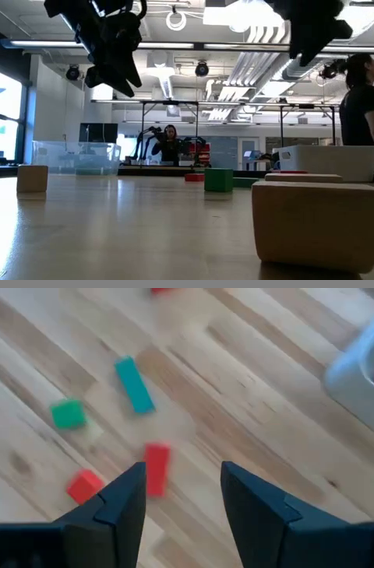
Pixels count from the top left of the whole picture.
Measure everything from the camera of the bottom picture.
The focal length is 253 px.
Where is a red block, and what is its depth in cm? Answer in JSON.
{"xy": [157, 469], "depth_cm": 31.1}
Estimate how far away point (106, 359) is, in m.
0.33
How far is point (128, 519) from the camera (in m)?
0.07
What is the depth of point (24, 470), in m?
0.33
